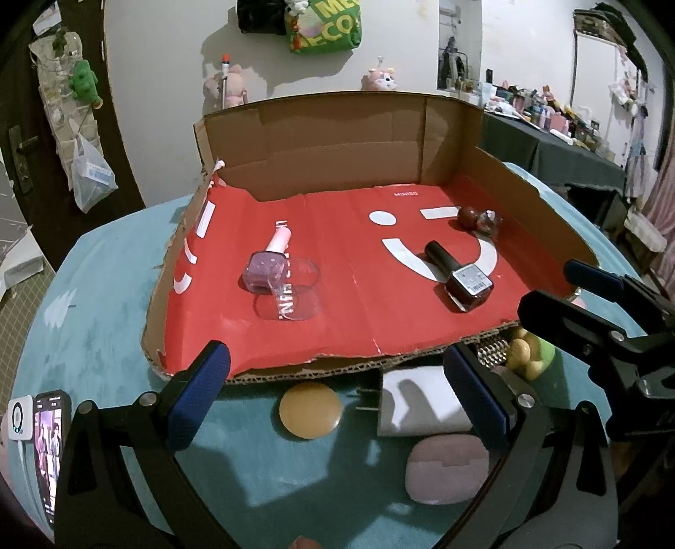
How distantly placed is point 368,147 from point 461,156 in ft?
0.488

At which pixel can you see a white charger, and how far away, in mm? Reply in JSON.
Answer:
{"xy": [418, 406], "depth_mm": 132}

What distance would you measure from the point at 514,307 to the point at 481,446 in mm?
142

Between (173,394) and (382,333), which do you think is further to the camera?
(382,333)

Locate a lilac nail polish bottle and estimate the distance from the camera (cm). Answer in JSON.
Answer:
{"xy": [266, 270], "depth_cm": 21.5}

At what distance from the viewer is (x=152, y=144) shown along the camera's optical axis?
1026mm

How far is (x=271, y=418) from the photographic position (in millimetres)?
149

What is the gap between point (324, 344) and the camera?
0.607ft

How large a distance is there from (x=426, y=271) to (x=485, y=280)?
0.192 ft

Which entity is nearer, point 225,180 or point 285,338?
point 285,338

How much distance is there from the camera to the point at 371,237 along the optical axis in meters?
0.273

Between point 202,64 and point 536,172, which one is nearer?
point 536,172

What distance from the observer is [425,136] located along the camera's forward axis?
0.308 m

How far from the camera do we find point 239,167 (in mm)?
299

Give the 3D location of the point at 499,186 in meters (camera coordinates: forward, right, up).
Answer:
(0.270, 0.207, 0.104)

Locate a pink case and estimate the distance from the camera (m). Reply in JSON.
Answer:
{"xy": [447, 469], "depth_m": 0.099}

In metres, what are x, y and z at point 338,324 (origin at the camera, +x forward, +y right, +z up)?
(0.198, 0.003, -0.042)

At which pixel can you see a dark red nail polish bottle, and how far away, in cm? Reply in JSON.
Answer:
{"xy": [464, 283], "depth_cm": 19.7}

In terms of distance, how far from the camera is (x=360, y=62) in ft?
3.173

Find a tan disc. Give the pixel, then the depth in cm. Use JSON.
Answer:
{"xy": [311, 410], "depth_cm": 14.0}

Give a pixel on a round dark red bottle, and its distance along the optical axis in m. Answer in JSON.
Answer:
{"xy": [479, 218], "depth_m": 0.268}

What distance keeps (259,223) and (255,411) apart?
0.213 m

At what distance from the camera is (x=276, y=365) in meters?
0.167
